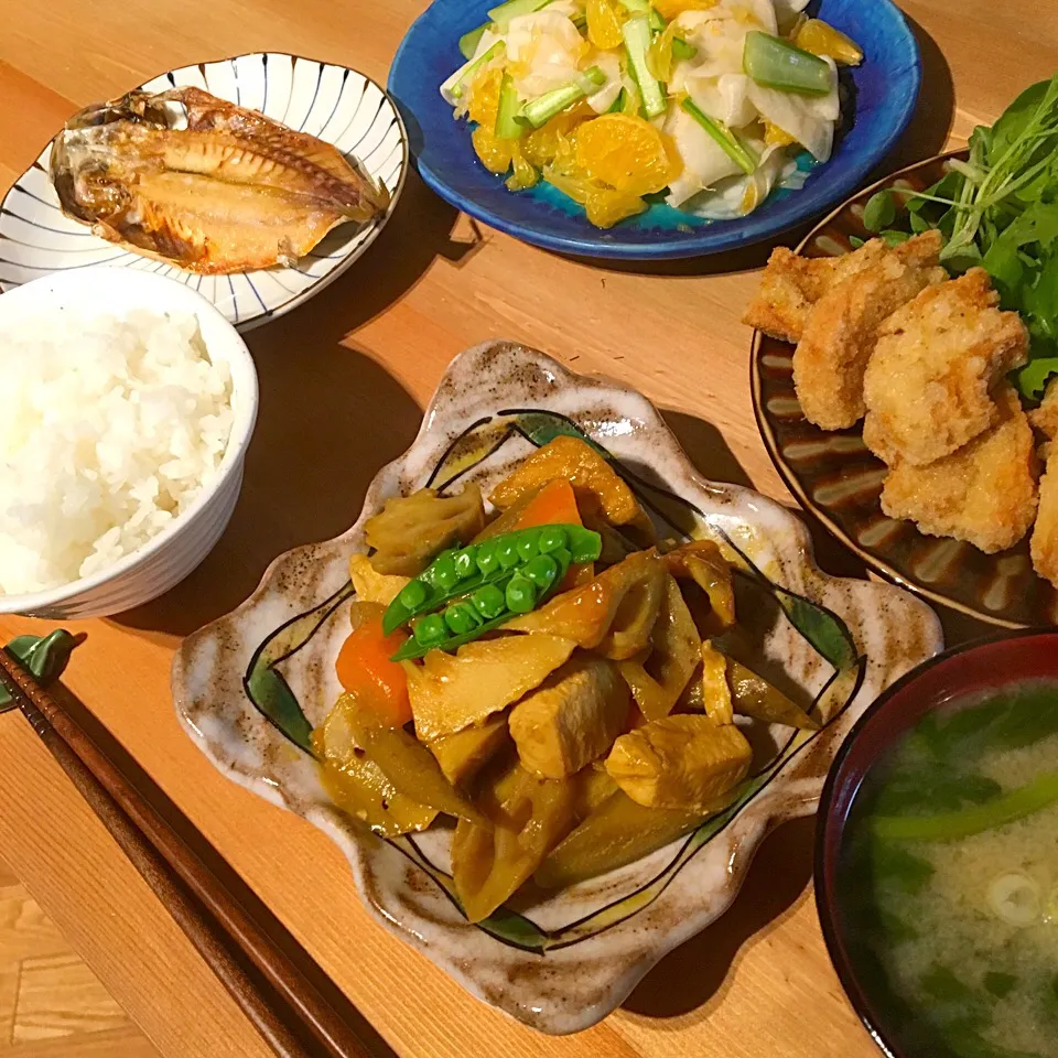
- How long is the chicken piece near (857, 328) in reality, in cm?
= 6.2
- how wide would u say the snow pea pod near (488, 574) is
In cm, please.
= 1.8
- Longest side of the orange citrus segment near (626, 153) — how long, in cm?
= 3.8
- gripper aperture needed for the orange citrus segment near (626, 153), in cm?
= 2.6
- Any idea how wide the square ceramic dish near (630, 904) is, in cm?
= 17.4
